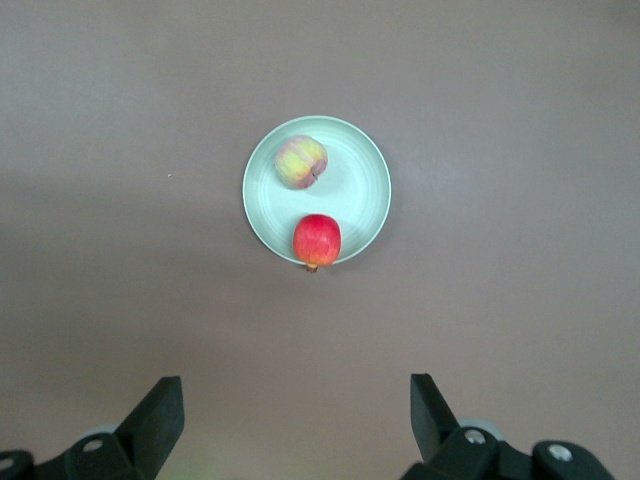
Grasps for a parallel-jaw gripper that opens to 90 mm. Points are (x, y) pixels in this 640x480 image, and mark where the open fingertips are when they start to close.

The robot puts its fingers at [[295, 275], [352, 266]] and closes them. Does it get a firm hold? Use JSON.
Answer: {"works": false, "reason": "slips"}

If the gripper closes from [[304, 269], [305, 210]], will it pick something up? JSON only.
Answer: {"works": true}

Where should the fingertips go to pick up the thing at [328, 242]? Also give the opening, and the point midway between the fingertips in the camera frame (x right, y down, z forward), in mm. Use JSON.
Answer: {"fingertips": [[290, 228], [344, 253]], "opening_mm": 90, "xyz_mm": [-7, -1, 579]}

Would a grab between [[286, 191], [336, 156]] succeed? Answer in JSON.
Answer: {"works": false, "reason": "slips"}

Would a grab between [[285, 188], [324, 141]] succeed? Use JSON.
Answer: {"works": true}

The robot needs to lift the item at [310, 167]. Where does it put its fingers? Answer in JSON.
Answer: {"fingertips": [[281, 185], [320, 137]]}

